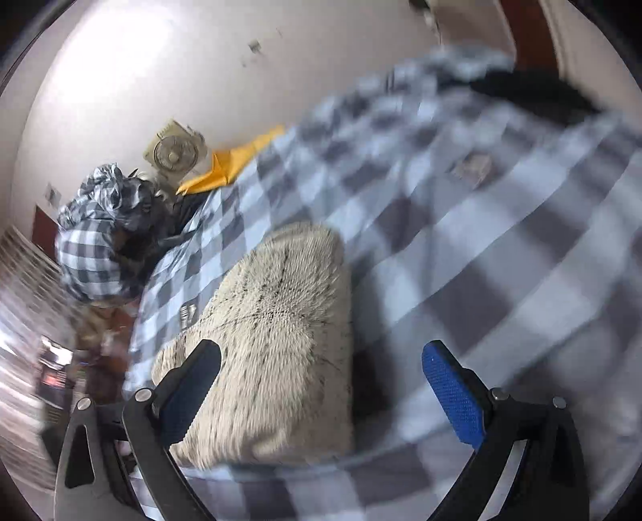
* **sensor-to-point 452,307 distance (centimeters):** 26.0
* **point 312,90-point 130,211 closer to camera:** point 130,211
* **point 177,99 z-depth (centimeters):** 131.4
